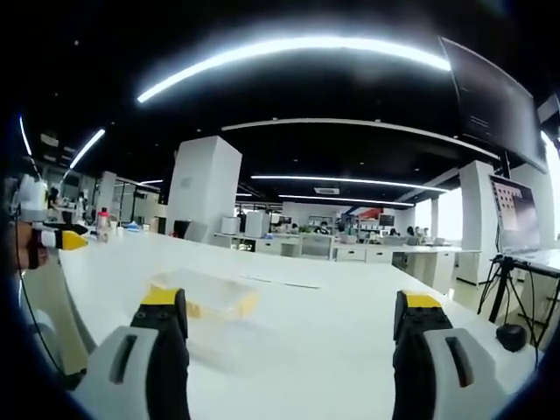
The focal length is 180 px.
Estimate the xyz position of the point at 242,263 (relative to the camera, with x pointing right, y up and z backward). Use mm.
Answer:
(-237, -251, -878)

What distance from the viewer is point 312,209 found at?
5632mm

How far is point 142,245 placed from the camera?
0.839 metres

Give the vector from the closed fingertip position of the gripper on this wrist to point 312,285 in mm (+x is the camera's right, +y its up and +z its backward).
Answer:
(68, -200, -489)

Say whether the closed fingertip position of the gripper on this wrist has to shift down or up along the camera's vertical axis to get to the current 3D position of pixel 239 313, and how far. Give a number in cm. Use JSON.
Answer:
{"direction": "down", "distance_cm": 9.4}

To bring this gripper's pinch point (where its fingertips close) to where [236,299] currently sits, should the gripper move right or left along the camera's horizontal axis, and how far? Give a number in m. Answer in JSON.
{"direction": "left", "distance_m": 0.094}

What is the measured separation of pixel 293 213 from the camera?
18.856ft

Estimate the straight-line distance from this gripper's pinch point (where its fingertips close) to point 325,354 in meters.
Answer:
0.197

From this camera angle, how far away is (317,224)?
5.528 meters

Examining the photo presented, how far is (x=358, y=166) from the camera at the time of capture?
14.497 ft

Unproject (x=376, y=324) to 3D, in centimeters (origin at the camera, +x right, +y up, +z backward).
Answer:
(18.7, -24.0, -31.6)

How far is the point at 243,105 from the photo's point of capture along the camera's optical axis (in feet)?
8.125

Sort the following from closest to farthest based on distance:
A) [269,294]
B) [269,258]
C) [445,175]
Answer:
[269,294] < [269,258] < [445,175]

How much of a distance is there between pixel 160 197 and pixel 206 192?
1340mm

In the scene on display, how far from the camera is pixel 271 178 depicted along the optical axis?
17.216 feet

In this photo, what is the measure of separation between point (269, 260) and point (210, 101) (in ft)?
8.540

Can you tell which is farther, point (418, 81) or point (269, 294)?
point (418, 81)

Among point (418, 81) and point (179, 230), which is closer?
point (418, 81)

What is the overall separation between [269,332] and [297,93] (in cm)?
270.0

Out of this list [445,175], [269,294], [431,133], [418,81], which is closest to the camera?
[269,294]

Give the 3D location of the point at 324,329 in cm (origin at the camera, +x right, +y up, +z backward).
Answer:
(6.7, -22.9, -30.9)

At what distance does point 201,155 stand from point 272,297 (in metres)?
3.333

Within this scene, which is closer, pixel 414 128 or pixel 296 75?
pixel 296 75

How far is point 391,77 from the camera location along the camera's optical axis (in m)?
1.554

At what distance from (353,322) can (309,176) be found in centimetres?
510.1

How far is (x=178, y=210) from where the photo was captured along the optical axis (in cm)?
305.7

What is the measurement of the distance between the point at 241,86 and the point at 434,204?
23.040ft
